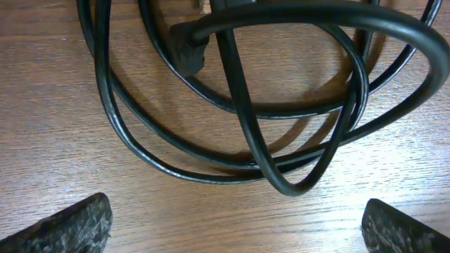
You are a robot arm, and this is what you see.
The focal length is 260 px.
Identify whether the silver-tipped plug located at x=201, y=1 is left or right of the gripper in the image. Left
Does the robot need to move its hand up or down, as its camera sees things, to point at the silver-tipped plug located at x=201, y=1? Up
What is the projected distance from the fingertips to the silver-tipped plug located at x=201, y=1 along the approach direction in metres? 0.073 metres
